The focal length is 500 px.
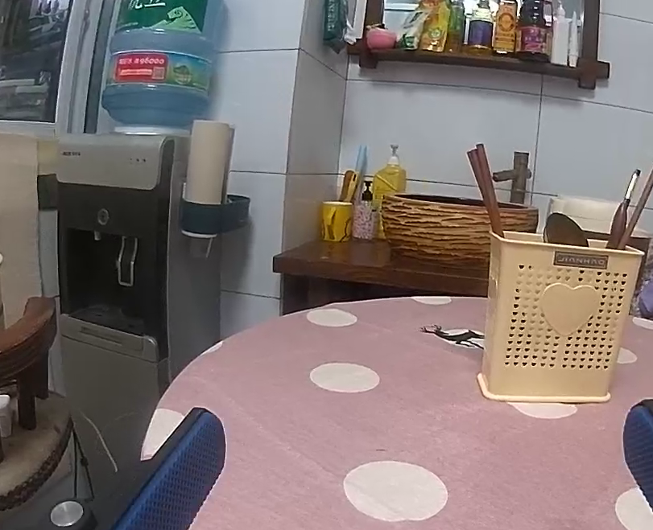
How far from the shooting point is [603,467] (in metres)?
0.310

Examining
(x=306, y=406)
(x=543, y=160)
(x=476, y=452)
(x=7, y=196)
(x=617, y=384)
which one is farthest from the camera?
(x=543, y=160)

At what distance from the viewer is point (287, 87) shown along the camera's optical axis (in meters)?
1.108

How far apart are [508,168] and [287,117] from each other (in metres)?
0.670

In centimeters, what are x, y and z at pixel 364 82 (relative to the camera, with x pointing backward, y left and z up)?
(-144.4, -10.1, 55.9)

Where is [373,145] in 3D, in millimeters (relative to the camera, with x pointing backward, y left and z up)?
(-1467, -135, 363)

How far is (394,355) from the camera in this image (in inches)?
21.62

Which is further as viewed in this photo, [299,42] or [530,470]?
[299,42]

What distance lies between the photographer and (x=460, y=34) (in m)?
1.270

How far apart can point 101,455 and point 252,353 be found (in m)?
0.847

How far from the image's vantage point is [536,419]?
0.394 metres

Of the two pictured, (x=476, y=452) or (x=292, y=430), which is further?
(x=292, y=430)

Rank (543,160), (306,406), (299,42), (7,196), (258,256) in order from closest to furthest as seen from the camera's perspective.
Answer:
(306,406) → (7,196) → (299,42) → (258,256) → (543,160)

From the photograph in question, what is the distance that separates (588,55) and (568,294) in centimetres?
114.3

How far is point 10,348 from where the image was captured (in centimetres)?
44.1

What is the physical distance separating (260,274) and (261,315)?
0.103 m

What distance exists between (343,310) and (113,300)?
60.3 centimetres

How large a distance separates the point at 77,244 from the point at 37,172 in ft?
0.628

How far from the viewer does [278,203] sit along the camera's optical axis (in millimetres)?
1160

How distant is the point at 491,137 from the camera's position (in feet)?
4.451

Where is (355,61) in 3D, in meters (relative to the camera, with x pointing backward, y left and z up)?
(-1.440, -0.071, 0.628)

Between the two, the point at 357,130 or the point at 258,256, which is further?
the point at 357,130

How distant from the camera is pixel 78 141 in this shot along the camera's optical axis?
0.968m
